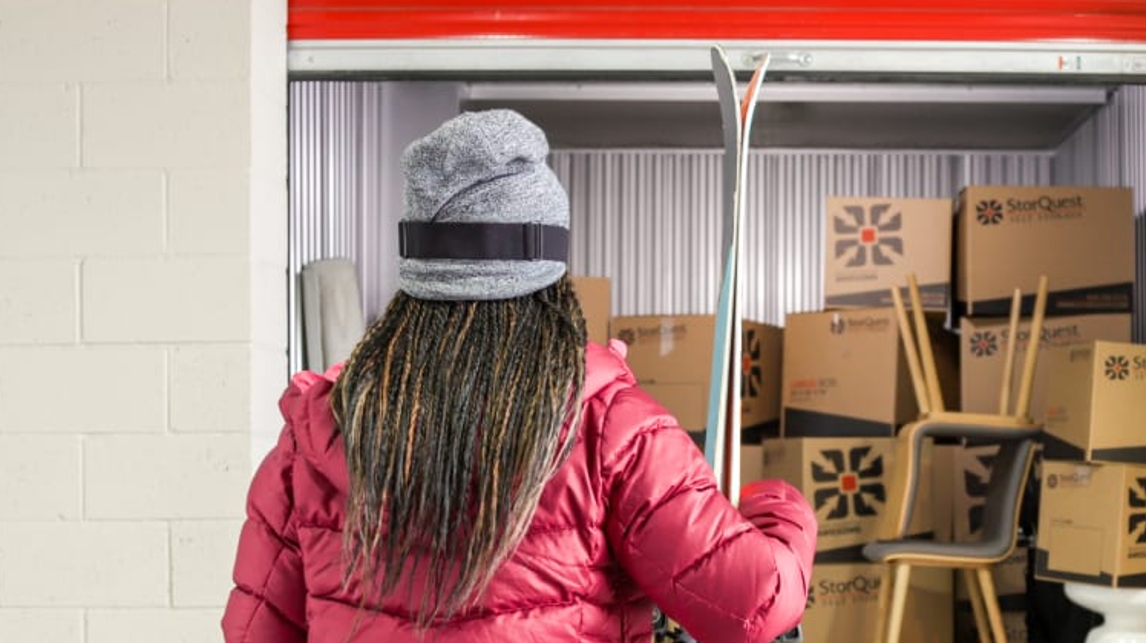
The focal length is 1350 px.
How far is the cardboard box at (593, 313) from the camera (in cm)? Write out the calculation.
Endpoints: (591, 275), (601, 345)
Actual span ~ 24.2 cm
Span in the image = sqrt((601 - 591)**2 + (345 - 275)**2) = 71 px
Depth = focal length * actual span / span in the image = 1350 * 24.2 / 71 = 460.1 cm
